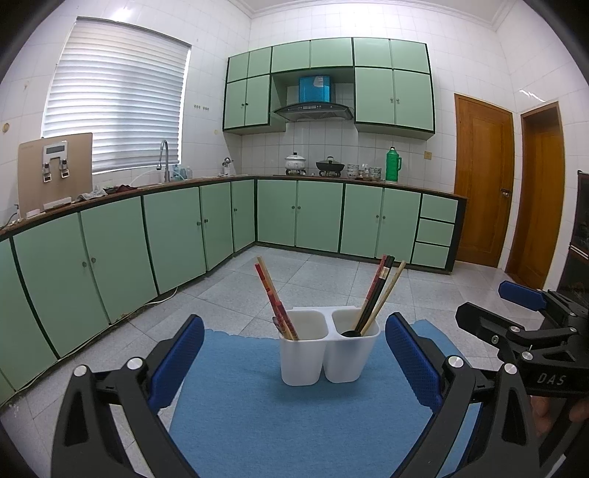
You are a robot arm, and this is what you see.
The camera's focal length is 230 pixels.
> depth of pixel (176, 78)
Around 1.50 m.
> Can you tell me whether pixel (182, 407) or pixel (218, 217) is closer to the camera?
Pixel (182, 407).
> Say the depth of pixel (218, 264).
Around 2.01 m.
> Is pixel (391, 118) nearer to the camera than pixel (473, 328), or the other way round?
Pixel (473, 328).
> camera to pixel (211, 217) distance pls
Around 1.72 m.
